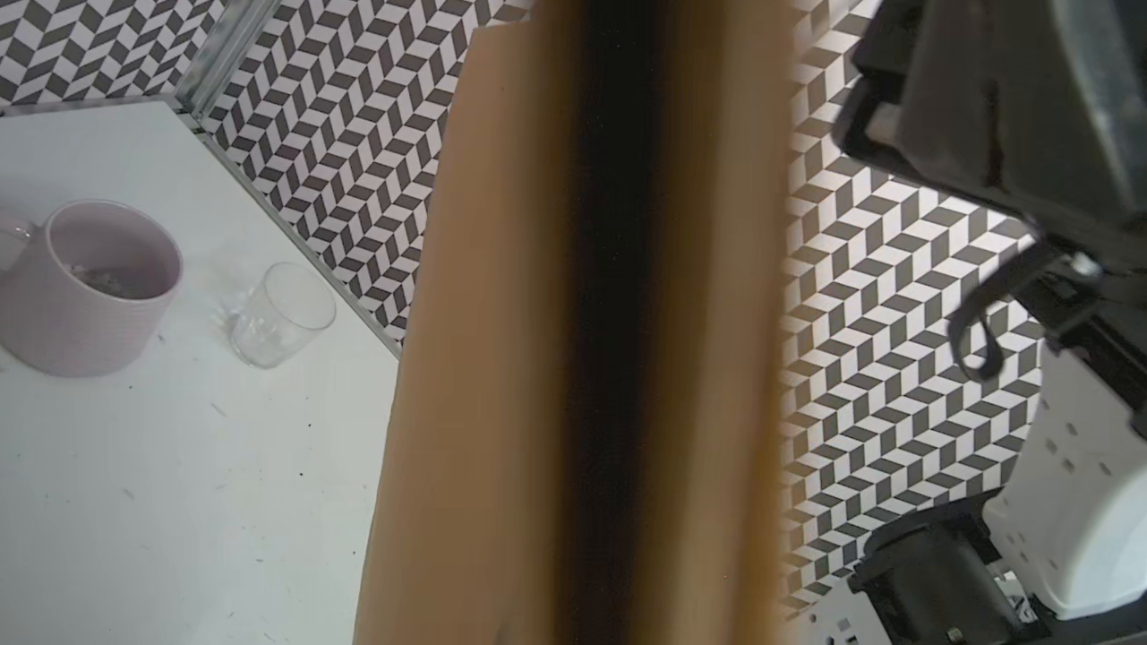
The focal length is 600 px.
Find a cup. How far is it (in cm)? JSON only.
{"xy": [79, 301], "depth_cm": 40.9}
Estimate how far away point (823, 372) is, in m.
0.677
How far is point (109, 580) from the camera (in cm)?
39.3
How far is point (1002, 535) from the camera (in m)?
0.332
